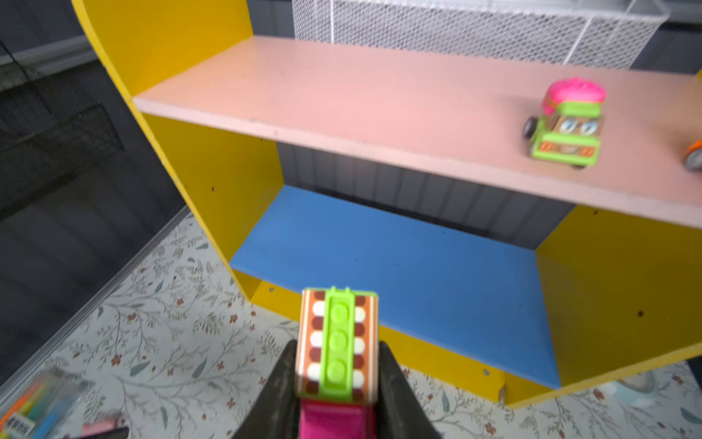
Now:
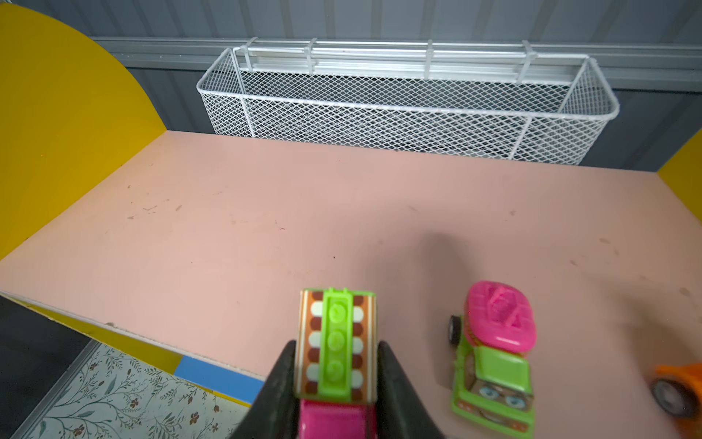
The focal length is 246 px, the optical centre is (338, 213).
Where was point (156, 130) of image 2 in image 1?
[244, 31]
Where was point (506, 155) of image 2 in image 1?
[561, 60]
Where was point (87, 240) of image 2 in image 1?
[214, 84]
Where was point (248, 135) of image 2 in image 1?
[327, 41]
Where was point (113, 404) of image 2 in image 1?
[161, 300]
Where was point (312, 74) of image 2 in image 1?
[383, 0]
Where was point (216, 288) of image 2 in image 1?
[332, 109]
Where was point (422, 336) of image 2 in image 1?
[502, 136]
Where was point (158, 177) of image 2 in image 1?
[259, 58]
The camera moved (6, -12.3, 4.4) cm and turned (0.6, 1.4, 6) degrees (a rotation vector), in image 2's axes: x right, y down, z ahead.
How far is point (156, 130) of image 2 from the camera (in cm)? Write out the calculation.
Same point in image 1: (244, 31)
Lens distortion: small, but non-square pixels can throw off triangulation
Depth ≈ 29.4 cm
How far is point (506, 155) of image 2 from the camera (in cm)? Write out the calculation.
Same point in image 1: (561, 60)
Lens distortion: small, but non-square pixels can throw off triangulation
Depth ≈ 22.3 cm
